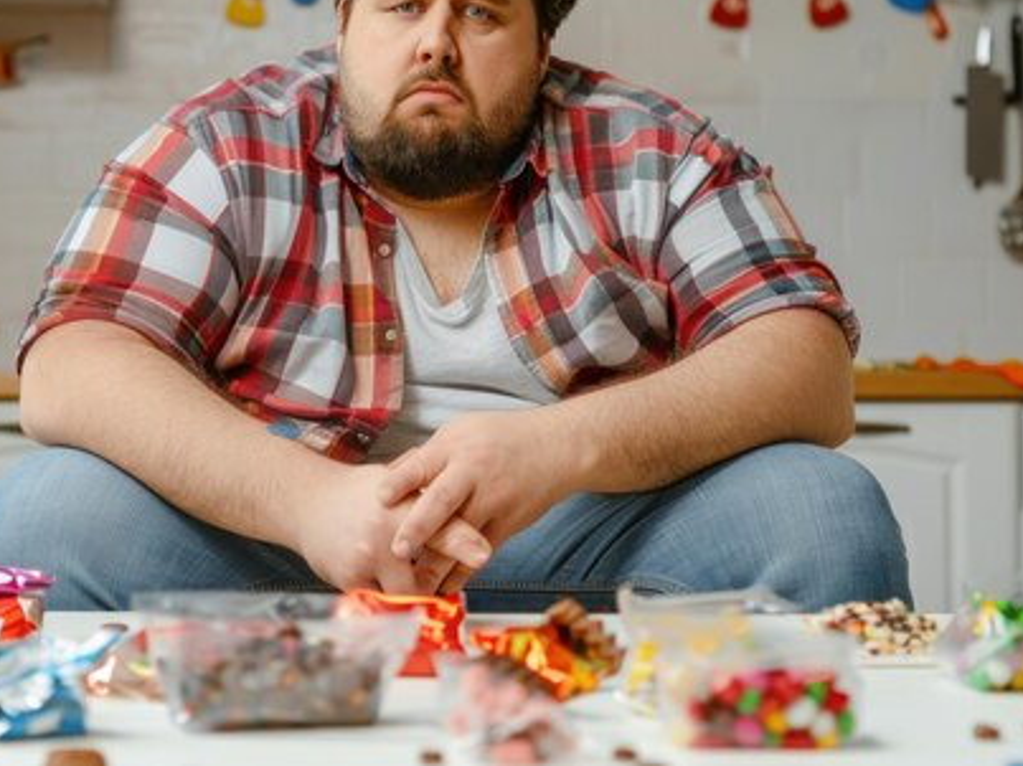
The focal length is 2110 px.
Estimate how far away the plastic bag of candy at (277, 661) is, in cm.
118.8
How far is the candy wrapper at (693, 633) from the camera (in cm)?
126.0
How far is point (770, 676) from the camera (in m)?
1.15
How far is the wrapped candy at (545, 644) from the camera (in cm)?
130.4
